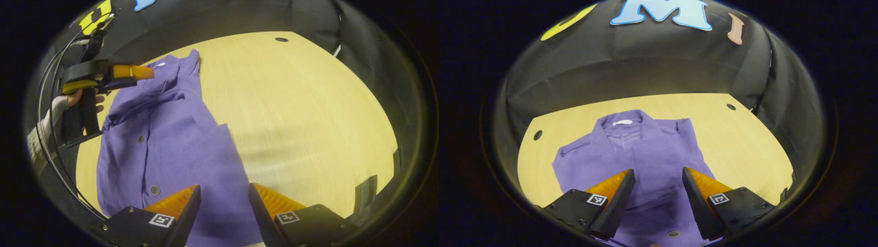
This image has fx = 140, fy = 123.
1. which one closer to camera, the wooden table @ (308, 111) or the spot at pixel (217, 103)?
The wooden table @ (308, 111).
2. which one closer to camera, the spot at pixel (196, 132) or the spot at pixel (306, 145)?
The spot at pixel (306, 145).
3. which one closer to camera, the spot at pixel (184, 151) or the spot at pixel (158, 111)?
The spot at pixel (184, 151).
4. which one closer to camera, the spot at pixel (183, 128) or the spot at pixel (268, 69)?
The spot at pixel (183, 128).
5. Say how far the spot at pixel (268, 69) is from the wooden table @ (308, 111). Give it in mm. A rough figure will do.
166 mm.
